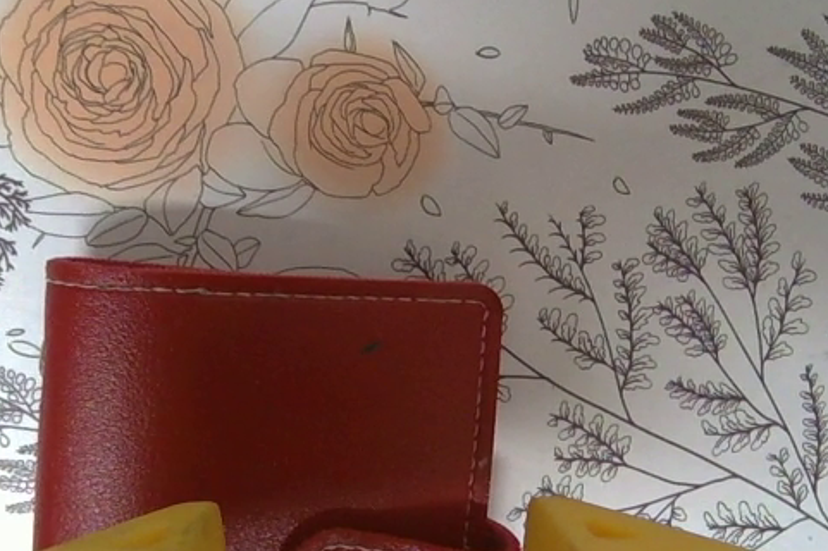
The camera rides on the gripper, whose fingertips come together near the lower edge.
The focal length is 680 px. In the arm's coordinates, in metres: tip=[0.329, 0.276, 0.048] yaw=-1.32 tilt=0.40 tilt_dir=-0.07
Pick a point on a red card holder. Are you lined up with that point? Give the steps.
Red card holder: pixel (319, 405)
Going straight down, the gripper lands at: (370, 513)
Gap right in the picture ~ -0.007 m
Gap up in the picture ~ 0.016 m
Picture right, in the arm's axes = (cos(yaw), sin(yaw)) = (cos(-1.32), sin(-1.32)) = (0.248, -0.969)
Picture up, in the arm's axes = (-sin(yaw), cos(yaw)) = (0.969, 0.248)
Move = gap right * picture right + gap up * picture up = -0.007 * (0.248, -0.969) + 0.016 * (0.969, 0.248) = (0.014, 0.011) m
Target = tip + move = (0.329, 0.276) + (0.014, 0.011) = (0.343, 0.287) m
Distance to move = sqrt(0.014**2 + 0.011**2) = 0.018 m
Lined up (within 0.02 m)? 0.018 < 0.02, so yes
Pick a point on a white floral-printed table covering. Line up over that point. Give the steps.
White floral-printed table covering: pixel (598, 90)
Going straight down, the gripper lands at: (370, 513)
Gap right in the picture ~ 0.048 m
Gap up in the picture ~ 0.067 m
Picture right, in the arm's axes = (cos(yaw), sin(yaw)) = (cos(-1.32), sin(-1.32)) = (0.248, -0.969)
Picture up, in the arm's axes = (-sin(yaw), cos(yaw)) = (0.969, 0.248)
Move = gap right * picture right + gap up * picture up = 0.048 * (0.248, -0.969) + 0.067 * (0.969, 0.248) = (0.077, -0.030) m
Target = tip + move = (0.329, 0.276) + (0.077, -0.030) = (0.406, 0.246) m
Distance to move = sqrt(0.077**2 + (-0.030)**2) = 0.083 m
Already lined up (within 0.02 m)? 0.083 >= 0.02, so no
